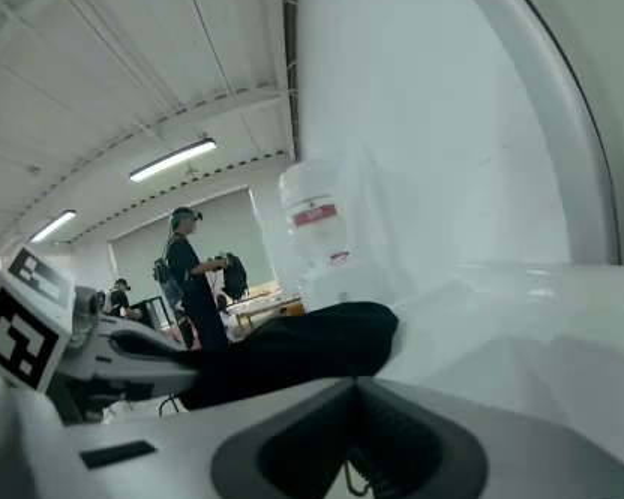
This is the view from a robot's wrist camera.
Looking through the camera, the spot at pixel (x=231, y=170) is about 418 centimeters away.
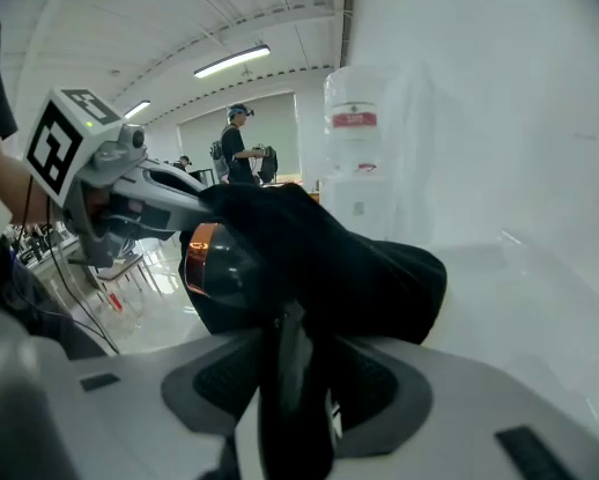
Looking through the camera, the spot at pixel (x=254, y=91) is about 311 centimeters away.
